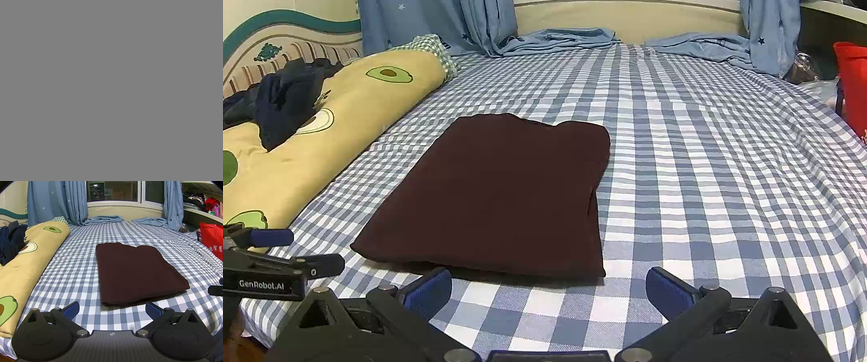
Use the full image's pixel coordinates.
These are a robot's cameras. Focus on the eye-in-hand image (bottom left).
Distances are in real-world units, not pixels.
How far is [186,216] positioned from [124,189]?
105.6 cm

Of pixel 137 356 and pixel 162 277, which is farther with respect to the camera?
pixel 162 277

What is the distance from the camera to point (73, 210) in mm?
1023

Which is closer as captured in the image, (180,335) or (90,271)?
(180,335)

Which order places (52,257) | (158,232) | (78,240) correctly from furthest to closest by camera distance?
(158,232) → (78,240) → (52,257)

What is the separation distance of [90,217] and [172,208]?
46.27 inches

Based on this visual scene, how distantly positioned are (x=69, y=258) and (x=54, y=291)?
223mm

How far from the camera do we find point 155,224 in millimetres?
1161

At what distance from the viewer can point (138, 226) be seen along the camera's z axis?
3.405 feet

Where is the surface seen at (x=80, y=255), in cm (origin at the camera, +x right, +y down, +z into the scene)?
(-16.5, -10.7, 49.3)

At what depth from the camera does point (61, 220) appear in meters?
0.750

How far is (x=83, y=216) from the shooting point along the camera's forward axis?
3.629 feet

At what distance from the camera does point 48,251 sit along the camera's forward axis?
0.439 meters

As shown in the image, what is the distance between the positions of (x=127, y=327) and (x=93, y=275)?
220 mm

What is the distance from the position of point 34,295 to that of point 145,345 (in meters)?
0.372

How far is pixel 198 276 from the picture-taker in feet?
1.159

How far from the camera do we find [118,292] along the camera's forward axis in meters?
0.254

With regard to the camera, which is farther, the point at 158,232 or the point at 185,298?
the point at 158,232

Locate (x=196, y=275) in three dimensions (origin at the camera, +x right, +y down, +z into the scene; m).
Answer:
(0.375, -0.004, 0.357)

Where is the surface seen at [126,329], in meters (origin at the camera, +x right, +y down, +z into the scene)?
(0.030, 0.117, 0.209)

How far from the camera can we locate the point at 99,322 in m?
0.222

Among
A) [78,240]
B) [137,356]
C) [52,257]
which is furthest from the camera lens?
[78,240]
